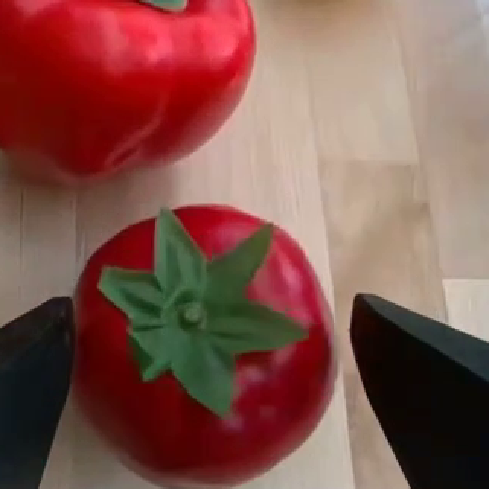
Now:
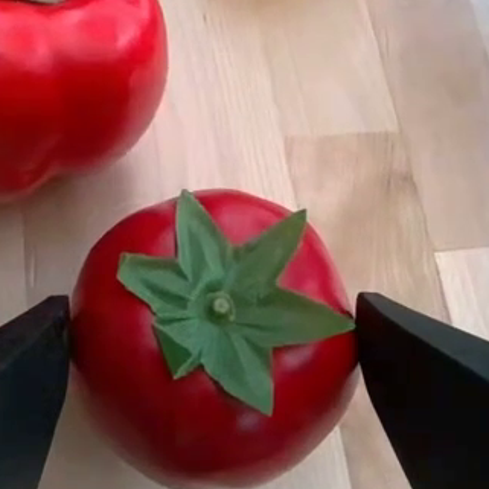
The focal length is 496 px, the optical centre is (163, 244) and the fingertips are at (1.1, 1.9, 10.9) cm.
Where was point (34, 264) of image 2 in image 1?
[84, 247]
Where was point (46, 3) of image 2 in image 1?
[167, 11]
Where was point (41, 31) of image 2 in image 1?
[162, 34]
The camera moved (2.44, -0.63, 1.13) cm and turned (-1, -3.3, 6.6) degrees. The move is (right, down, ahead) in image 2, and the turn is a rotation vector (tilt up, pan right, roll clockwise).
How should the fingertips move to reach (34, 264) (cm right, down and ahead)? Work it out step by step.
In image 1: (84, 247)
Lens distortion: small
Corrected for the turn = (84, 247) rotated by (1, 3.3, -6.6) degrees = (113, 246)
Parallax in x = 113 - 34 = 79 px
Pixels from centre = 113 - 163 = -50 px
Depth = (focal length × move right - pixels from centre × move ahead) / parallax = (496 × 2.44 - (-50) × 1.13) / 79 = (1210.24 - (-56.5)) / 79 = 1266.74 / 79 = 16.0 cm
Right of the camera = (x - centre x) × depth / focal length = (34 - 163) × 16.0 / 496 = -4.2 cm
Down from the camera = (y - centre y) × depth / focal length = (264 - 244) × 16.0 / 496 = 0.6 cm
From the fingertips = (right, down, depth) - fingertips = (-4.2, 0.6, 16.0) - (1.1, 1.9, 10.9) = (-5.3, -1.3, 5.1) cm
Would closing now pinch that exact spot? no
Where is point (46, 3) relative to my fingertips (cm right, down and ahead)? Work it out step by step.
In image 1: (167, 11)
Lens distortion: small
Corrected for the turn = (167, 11) rotated by (1, 3.3, -6.6) degrees = (168, 0)
Parallax in x = 168 - 46 = 122 px
Pixels from centre = 168 - 163 = 5 px
Depth = (focal length × move right - pixels from centre × move ahead) / parallax = (496 × 2.44 - 5 × 1.13) / 122 = (1210.24 - 5.65) / 122 = 1204.59 / 122 = 9.9 cm
Right of the camera = (x - centre x) × depth / focal length = (46 - 163) × 9.9 / 496 = -2.3 cm
Down from the camera = (y - centre y) × depth / focal length = (3 - 244) × 9.9 / 496 = -4.8 cm
From the fingertips = (right, down, depth) - fingertips = (-2.3, -4.8, 9.9) - (1.1, 1.9, 10.9) = (-3.4, -6.7, -1.0) cm
Would closing now pinch that exact spot? no
